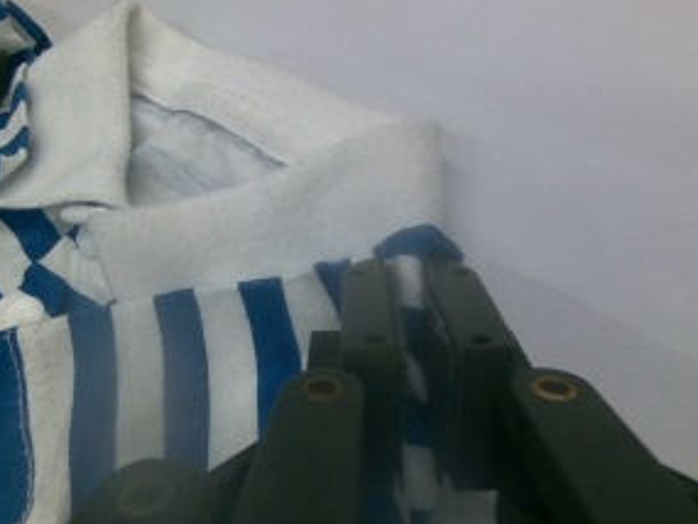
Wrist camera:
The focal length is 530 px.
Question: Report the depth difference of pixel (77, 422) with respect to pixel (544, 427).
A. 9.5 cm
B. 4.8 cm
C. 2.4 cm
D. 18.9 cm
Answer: B

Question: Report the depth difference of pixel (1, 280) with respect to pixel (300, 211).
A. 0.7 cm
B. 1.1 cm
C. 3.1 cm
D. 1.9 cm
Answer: C

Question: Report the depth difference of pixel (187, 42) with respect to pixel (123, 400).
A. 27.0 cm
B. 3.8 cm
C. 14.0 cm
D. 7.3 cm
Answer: D

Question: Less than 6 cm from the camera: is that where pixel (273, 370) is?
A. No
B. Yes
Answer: A

